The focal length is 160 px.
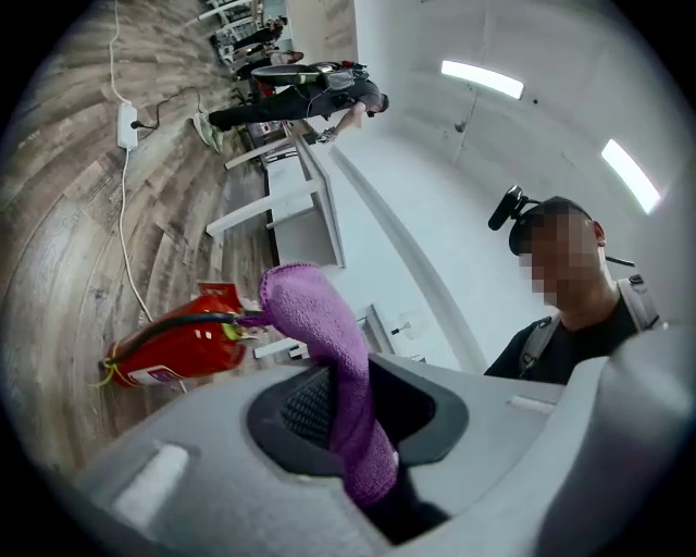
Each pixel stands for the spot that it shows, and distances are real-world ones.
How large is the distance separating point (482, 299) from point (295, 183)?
2.915 meters

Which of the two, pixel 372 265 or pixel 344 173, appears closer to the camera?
pixel 372 265

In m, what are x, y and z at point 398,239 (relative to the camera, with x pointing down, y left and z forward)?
(-0.388, -0.533, 1.751)

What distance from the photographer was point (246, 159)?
3.789 ft

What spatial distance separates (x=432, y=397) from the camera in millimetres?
55

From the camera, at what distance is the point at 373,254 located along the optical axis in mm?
1690

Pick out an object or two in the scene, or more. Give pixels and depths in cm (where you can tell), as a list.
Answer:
- extinguisher (174, 346)
- cloth (350, 363): 9.2 cm

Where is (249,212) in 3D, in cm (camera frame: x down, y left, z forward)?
(-33.2, 53.4, 76.6)

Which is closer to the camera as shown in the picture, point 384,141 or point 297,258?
point 297,258

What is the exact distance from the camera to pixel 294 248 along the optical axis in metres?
1.792

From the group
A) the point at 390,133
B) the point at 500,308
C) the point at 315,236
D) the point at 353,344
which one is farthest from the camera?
the point at 390,133

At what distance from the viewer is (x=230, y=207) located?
108.4cm

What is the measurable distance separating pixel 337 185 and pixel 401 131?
230.5 cm

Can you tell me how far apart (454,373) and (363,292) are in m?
1.447

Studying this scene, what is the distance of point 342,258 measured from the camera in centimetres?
148.8

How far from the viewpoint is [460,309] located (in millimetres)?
1230

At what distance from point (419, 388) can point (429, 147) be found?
3.673 m

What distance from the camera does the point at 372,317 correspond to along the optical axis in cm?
85.7
